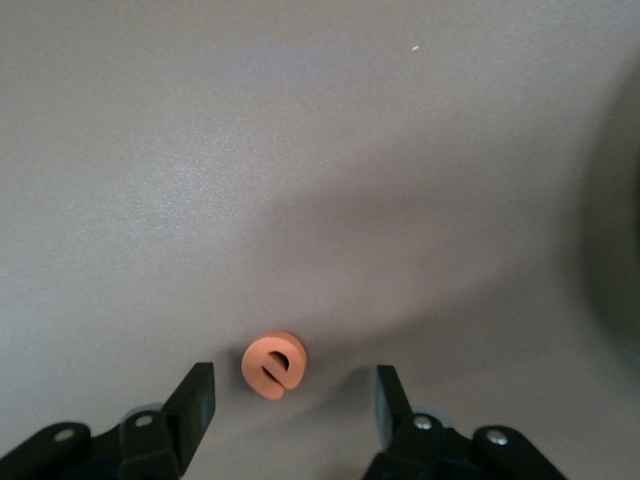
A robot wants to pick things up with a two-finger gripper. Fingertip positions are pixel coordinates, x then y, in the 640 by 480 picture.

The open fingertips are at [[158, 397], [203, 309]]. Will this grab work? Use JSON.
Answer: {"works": false, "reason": "misses"}

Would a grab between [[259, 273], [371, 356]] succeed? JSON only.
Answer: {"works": false, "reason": "misses"}

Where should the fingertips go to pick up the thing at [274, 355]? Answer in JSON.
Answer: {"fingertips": [[224, 339], [327, 383]]}

